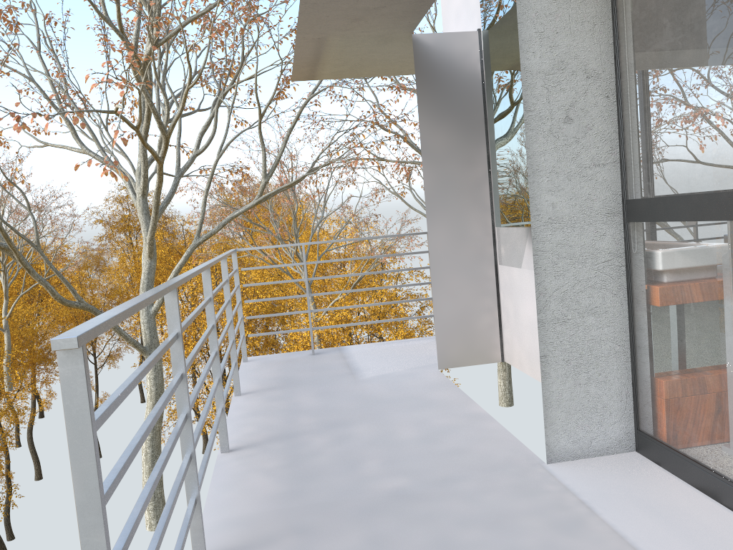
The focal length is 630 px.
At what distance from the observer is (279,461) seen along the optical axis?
9.78 ft

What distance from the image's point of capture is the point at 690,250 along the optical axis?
2.49 m

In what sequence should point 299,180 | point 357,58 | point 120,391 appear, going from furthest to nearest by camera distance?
1. point 299,180
2. point 357,58
3. point 120,391

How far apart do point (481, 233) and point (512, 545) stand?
2665mm

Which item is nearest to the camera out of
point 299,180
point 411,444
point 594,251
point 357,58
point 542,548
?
point 542,548

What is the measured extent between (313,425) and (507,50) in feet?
7.44

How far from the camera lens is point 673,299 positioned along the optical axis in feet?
7.90

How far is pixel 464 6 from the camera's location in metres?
4.66

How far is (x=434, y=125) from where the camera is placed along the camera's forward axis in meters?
4.35

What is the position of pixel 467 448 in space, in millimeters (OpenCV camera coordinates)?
(469, 833, 2938)

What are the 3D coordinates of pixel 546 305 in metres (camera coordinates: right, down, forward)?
(0.75, 0.15, 2.64)

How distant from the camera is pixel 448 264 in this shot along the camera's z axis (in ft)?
14.5

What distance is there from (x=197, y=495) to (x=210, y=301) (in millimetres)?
1145

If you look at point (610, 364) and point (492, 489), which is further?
point (610, 364)

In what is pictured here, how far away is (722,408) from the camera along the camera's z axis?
2.10m

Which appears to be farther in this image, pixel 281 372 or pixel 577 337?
pixel 281 372

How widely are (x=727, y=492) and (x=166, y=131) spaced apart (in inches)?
510

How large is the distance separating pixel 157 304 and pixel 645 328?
14.5 metres

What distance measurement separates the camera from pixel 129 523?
51.6 inches

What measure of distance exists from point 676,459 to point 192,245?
564 inches

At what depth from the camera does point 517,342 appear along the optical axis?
4.25m

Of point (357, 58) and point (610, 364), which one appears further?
point (357, 58)

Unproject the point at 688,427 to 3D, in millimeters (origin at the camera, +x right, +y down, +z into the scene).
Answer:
(1128, 555, 2224)
